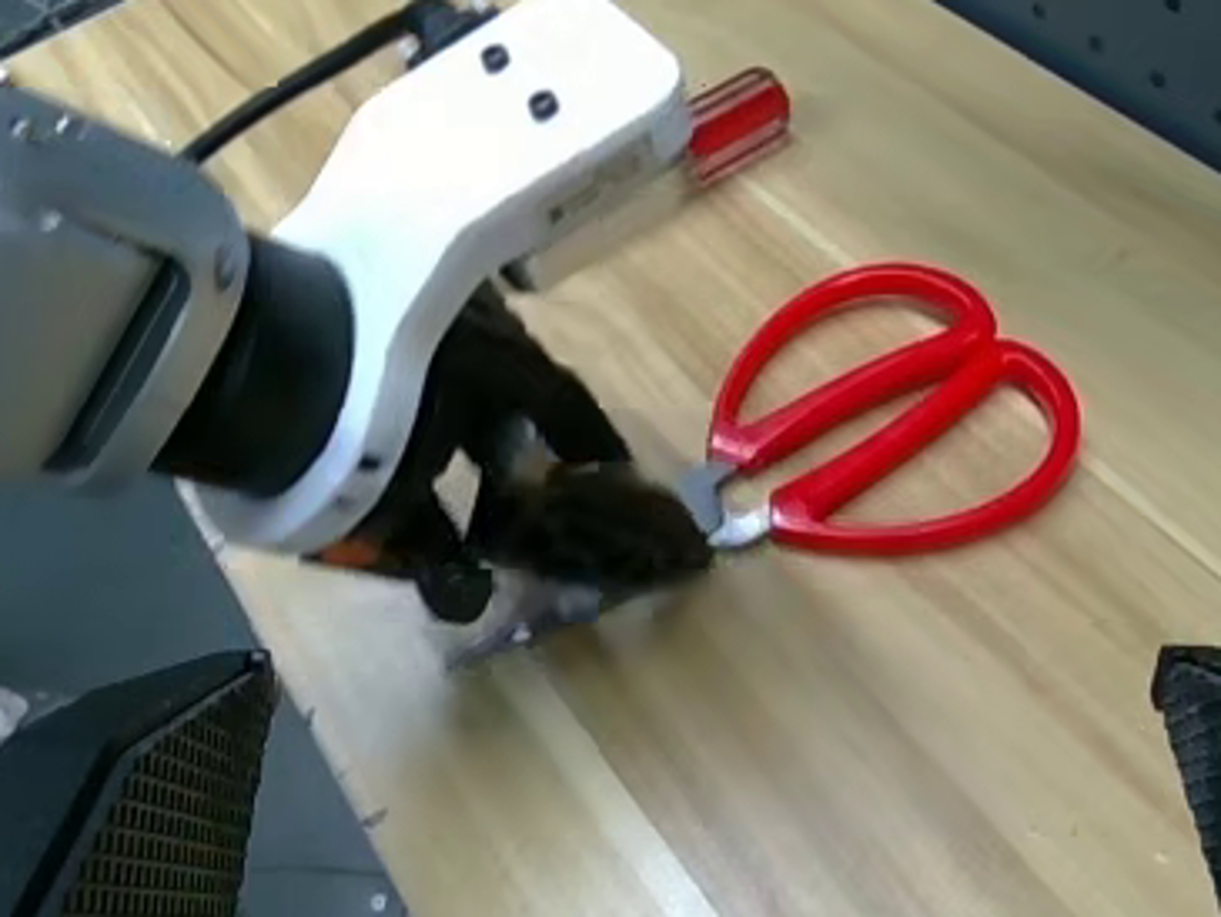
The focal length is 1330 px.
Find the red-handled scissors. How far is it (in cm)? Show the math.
Location: (958, 366)
Endpoints: (714, 409), (1078, 409)
Size in the image = 1078 − 714 = 364 px
True size ≈ 9.0 cm
Distance = focal length × true size ÷ size in the image = 1330 × 9.0 ÷ 364 = 32.9 cm
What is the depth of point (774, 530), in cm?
32.1
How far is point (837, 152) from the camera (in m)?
0.39
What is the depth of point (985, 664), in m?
0.29
